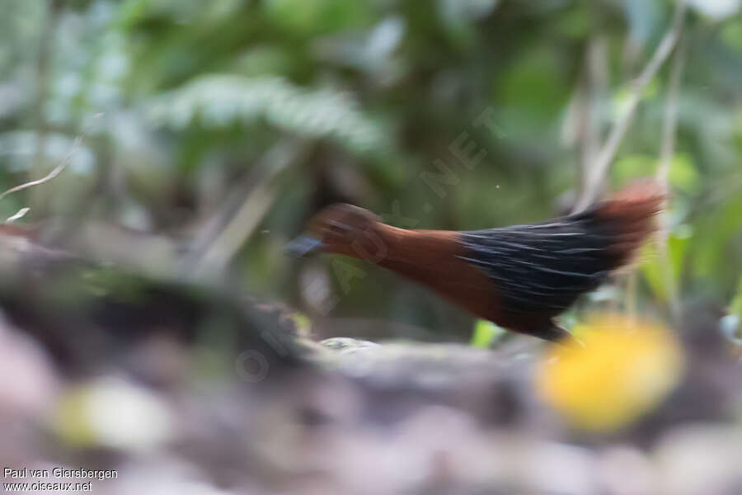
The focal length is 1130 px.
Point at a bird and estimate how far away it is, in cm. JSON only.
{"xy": [501, 256], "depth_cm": 65.8}
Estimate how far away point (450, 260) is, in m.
0.65
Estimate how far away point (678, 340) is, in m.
0.94
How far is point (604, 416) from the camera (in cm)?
95.8
